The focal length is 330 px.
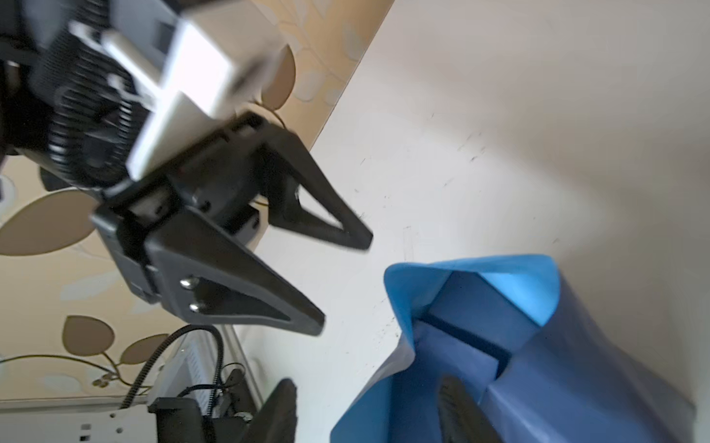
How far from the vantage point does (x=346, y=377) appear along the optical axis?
40.9 centimetres

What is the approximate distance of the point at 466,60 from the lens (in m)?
0.443

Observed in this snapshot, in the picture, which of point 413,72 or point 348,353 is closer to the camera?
point 348,353

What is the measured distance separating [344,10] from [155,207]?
60.8 centimetres

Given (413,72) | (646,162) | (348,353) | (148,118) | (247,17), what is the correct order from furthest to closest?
(413,72)
(348,353)
(646,162)
(148,118)
(247,17)

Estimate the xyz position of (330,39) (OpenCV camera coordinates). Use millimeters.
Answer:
(-46, -337, 641)

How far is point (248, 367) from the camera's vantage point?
0.546 meters

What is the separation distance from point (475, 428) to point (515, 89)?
393 millimetres

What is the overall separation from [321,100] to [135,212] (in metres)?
0.579

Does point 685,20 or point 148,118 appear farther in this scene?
point 685,20

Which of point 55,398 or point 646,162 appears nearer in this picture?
point 646,162

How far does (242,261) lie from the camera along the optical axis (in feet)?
0.509

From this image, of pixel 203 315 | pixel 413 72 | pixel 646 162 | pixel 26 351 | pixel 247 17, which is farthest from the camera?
pixel 26 351

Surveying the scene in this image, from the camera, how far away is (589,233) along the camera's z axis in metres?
0.285

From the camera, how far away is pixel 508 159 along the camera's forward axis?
35.6 cm

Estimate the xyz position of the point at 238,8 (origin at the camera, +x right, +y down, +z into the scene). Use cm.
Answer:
(-4.4, -7.5, 12.3)

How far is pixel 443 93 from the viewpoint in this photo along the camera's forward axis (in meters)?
0.450

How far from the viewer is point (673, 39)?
28.7 cm

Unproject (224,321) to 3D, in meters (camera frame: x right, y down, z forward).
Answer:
(-0.072, 0.051, 0.184)

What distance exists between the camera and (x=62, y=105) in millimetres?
140

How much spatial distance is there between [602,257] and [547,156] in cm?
10.8

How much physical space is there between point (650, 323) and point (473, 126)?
252mm
